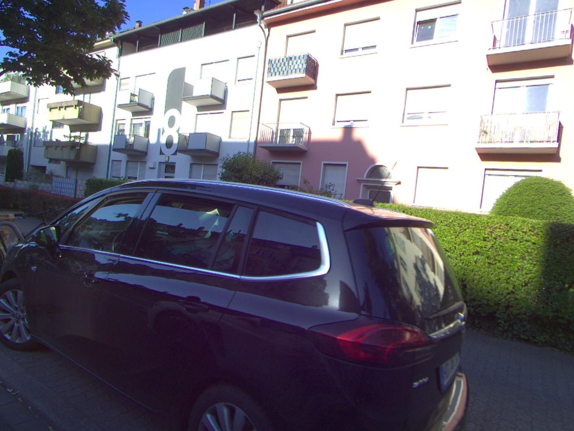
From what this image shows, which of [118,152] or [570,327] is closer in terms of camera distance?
[570,327]

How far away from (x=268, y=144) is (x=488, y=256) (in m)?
13.8

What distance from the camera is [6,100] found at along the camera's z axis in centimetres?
3571

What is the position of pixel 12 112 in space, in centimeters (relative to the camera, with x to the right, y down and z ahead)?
(-2610, -944, 3562)

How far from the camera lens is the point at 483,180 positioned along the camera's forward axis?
11984 mm

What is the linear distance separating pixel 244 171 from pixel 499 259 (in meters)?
11.2

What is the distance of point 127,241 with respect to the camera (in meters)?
2.42

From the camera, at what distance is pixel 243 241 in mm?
1918

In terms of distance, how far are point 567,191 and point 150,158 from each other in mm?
21583

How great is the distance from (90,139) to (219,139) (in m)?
13.8

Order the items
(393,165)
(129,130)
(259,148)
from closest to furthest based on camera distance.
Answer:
(393,165), (259,148), (129,130)

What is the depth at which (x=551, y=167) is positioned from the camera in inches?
427

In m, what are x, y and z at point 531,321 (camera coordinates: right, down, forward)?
(3.53, 1.48, 4.88)

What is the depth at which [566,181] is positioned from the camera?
34.8 ft

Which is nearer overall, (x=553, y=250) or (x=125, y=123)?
(x=553, y=250)

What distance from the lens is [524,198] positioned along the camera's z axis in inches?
362

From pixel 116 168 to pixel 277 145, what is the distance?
48.4ft

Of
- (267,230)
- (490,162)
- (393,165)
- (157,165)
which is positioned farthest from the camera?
(157,165)

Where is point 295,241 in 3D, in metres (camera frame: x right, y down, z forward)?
(0.05, 0.13, 1.85)

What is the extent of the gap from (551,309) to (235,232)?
4794 mm

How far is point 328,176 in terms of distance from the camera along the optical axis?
15.7 meters

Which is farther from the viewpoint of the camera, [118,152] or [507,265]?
[118,152]

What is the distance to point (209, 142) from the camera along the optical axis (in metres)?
18.9
